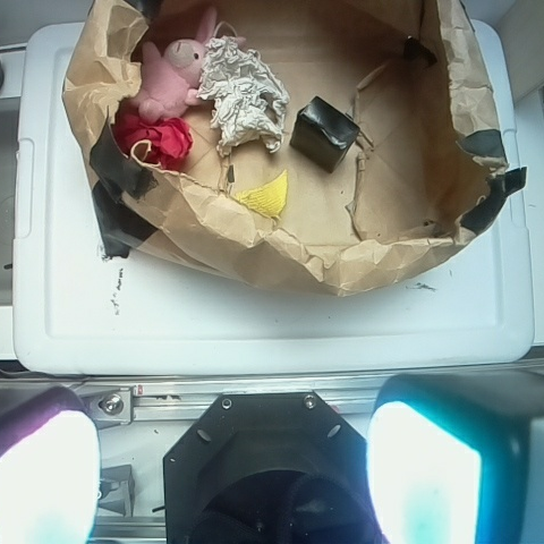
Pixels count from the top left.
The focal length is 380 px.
The span of the black box seen at (325, 132) from edge to edge is 43 mm.
The estimated distance from the pink bunny seen at (173, 68) to the crumpled white paper seen at (245, 98) is 59 mm.
The Euclidean distance from the yellow cloth seen at (265, 194) to the white desk seen at (214, 316) measures 97 mm.
